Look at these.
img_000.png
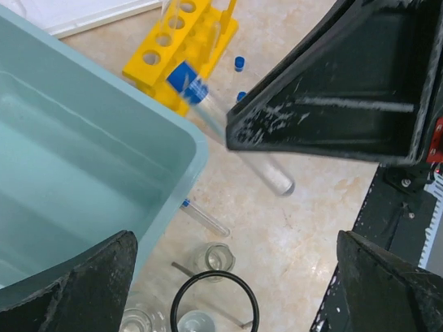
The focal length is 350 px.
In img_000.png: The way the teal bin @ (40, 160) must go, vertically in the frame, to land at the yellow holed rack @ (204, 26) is up.
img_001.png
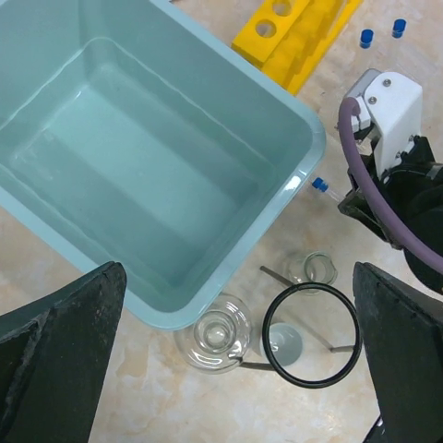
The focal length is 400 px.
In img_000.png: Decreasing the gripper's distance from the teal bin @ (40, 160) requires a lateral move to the left.
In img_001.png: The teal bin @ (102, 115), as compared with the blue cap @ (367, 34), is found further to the left in the image.
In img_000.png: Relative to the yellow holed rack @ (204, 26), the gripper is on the right.
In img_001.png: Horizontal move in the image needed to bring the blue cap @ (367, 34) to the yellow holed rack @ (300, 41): left.
